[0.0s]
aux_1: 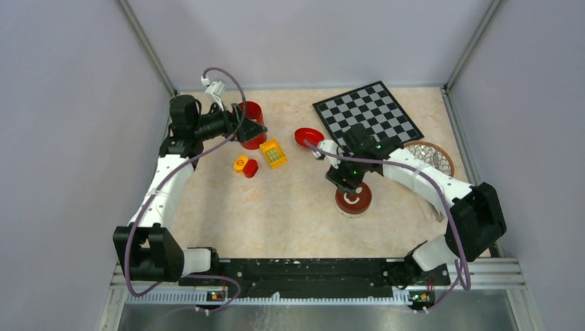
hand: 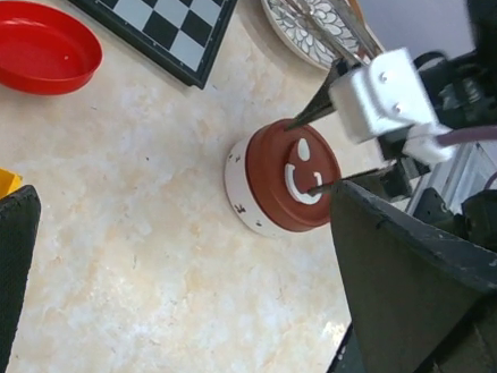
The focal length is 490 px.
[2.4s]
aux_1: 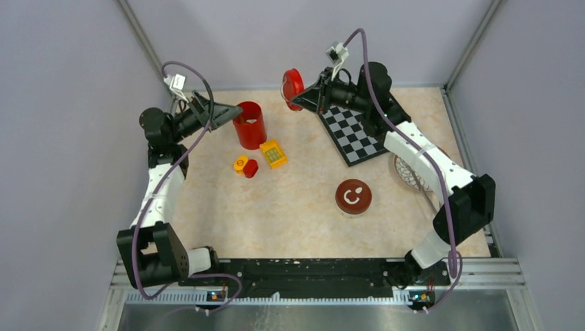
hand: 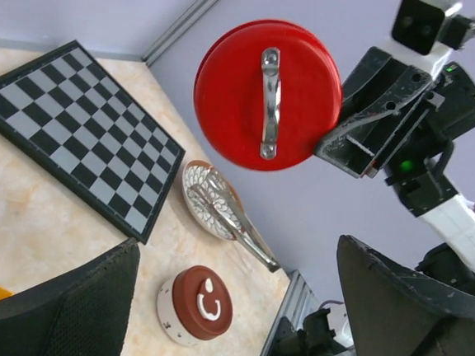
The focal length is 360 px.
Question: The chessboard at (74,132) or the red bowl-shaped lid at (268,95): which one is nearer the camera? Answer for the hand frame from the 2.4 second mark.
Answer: red bowl-shaped lid

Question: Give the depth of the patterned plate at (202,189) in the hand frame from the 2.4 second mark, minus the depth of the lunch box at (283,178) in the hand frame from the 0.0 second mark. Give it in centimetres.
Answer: 26.1

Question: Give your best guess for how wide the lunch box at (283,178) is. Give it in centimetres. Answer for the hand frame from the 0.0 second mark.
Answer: 12.5

